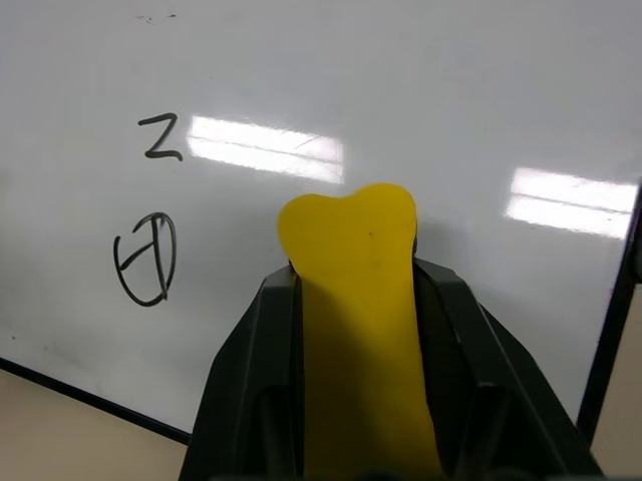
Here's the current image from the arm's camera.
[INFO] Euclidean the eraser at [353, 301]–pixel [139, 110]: 119 millimetres
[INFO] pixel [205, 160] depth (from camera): 145 millimetres
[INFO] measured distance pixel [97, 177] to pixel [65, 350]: 72 millimetres
